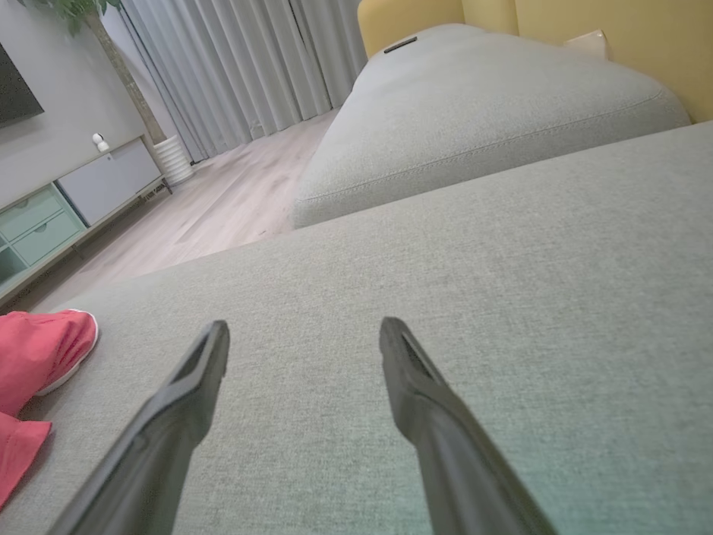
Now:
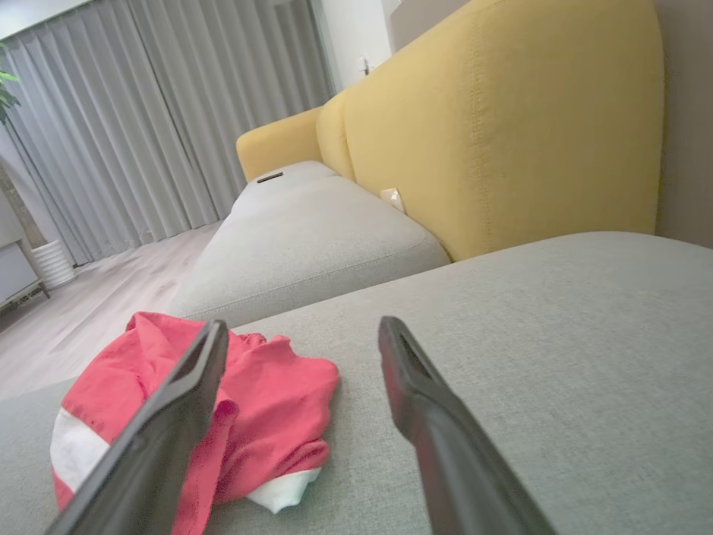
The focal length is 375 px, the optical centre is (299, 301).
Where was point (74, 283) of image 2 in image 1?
[192, 180]
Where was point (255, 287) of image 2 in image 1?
[404, 160]
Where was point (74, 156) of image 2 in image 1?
[186, 44]
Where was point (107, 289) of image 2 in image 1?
[222, 184]
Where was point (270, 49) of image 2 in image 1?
out of view
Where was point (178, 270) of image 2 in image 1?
[291, 164]
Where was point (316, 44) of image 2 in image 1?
out of view
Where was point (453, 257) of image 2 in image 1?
[695, 115]
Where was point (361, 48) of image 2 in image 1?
out of view
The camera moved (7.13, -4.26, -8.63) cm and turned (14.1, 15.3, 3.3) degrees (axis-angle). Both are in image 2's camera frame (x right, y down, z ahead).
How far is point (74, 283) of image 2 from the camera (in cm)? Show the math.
Same point in image 1: (192, 180)
Lens distortion: small
Without the rotation = (192, 180) rotated by (-14.1, -15.3, -3.3) degrees = (75, 278)
Disparity in y = 278 - 283 = -5 px, too small to triangulate
Depth ≈ 307.5 cm
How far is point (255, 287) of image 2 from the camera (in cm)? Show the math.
Same point in image 1: (404, 160)
Lens distortion: small
Without the rotation = (404, 160) rotated by (-14.1, -15.3, -3.3) degrees = (293, 259)
Disparity in x = 293 - 255 = 38 px
Pixels from centre = 293 - 299 = -6 px
Depth = (focal length × move right - pixels from centre × move ahead) / disparity = (375 × 7.13 - (-6) × (-8.63)) / 38 = (2673.75 - 51.78) / 38 = 2621.97 / 38 = 69.0 cm
